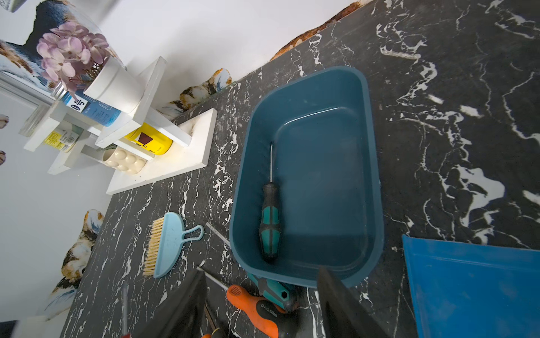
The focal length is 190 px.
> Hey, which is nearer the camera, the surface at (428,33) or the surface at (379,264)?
surface at (379,264)
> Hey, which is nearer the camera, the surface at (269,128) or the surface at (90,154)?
surface at (269,128)
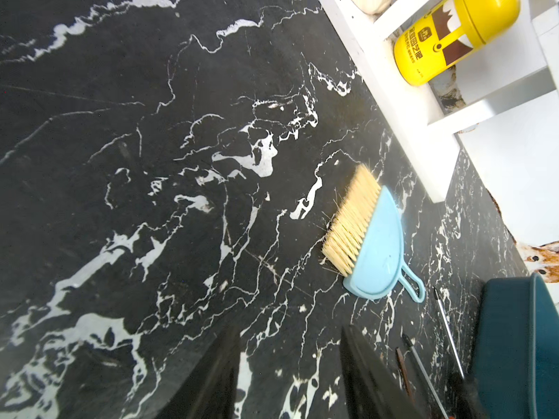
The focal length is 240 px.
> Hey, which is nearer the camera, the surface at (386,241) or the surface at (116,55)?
surface at (116,55)
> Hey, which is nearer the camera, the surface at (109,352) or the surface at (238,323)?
surface at (109,352)
